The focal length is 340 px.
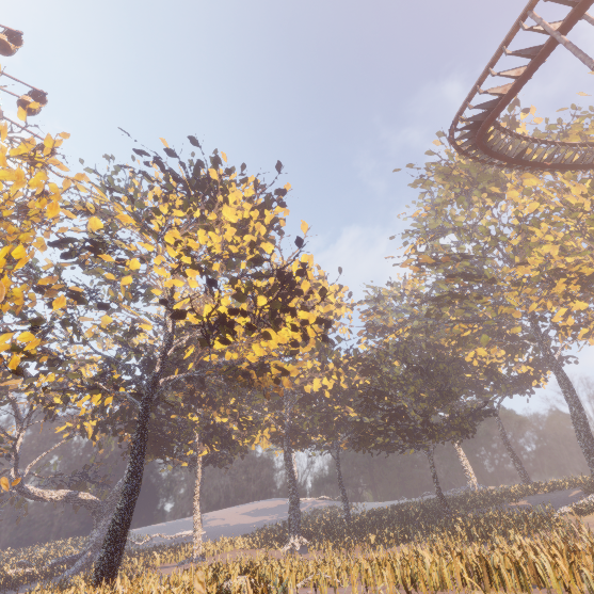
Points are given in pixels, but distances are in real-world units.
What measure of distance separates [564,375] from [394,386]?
17309 millimetres

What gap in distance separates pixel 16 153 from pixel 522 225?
106 feet

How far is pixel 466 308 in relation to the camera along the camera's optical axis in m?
34.9

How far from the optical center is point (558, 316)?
31336 millimetres

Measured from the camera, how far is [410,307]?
39.5 meters

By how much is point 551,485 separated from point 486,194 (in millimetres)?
34430

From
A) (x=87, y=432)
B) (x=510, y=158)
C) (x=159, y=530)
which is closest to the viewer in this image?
(x=510, y=158)

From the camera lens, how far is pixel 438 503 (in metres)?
42.1

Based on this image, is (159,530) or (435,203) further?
(159,530)

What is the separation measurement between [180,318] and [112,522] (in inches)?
443

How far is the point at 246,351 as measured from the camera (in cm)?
2434

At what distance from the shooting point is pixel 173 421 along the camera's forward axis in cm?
3724

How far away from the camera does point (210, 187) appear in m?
26.4

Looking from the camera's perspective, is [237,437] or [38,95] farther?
[237,437]

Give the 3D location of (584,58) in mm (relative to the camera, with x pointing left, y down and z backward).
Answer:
(-7758, -6437, -8934)

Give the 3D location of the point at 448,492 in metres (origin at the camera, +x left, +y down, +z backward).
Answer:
(-22.78, 29.25, -51.35)

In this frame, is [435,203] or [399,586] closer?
[399,586]

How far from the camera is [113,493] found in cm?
4710

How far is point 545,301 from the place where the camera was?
3308 cm

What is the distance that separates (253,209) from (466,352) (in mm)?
36980

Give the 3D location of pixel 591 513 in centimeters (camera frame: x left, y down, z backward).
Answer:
(-2221, 1629, -2562)

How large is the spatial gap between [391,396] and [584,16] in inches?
1210

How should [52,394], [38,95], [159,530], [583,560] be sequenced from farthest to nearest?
[159,530]
[52,394]
[38,95]
[583,560]
